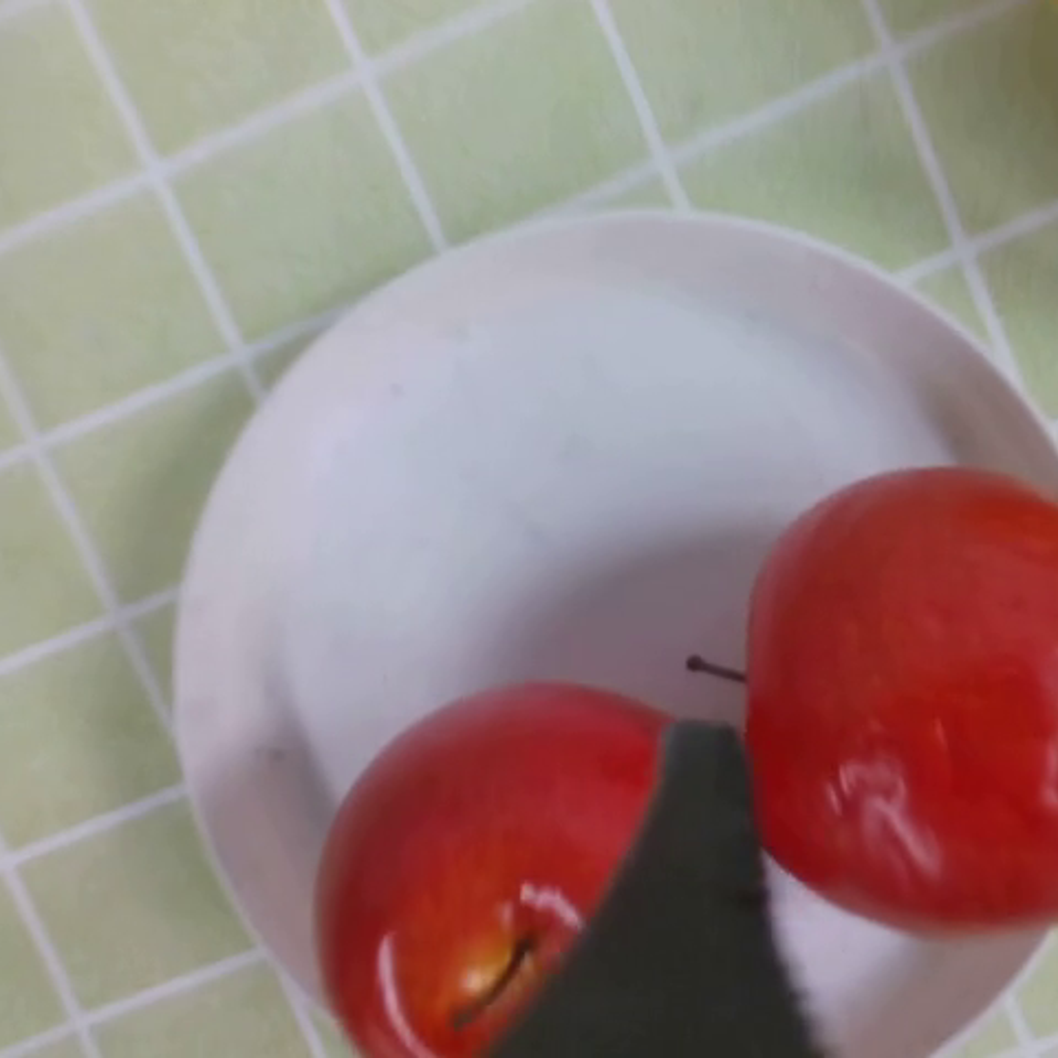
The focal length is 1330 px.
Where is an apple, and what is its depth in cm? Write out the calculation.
Position in the image: (970, 651)
Edges: (970, 470), (970, 929)
Apparent size = 929 - 470 = 459 px
Actual size ≈ 6.8 cm
Distance from the camera = focal length * actual size / apparent size = 1330 * 6.8 / 459 = 19.7 cm
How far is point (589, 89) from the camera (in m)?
0.268
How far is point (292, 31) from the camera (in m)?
0.271
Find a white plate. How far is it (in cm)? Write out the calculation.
Position in the image: (534, 468)
Edges: (181, 751), (896, 287)
Apparent size = sqrt((896 - 181)^2 + (751 - 287)^2) = 852 px
Actual size ≈ 16.8 cm
Distance from the camera = focal length * actual size / apparent size = 1330 * 16.8 / 852 = 26.2 cm
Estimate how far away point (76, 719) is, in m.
0.292
